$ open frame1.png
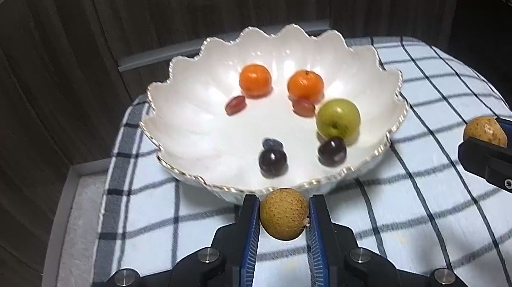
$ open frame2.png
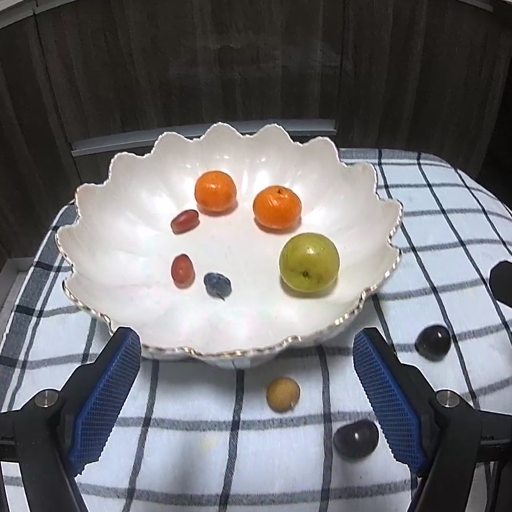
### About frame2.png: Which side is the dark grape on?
right

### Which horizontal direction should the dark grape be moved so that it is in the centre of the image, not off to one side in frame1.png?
left

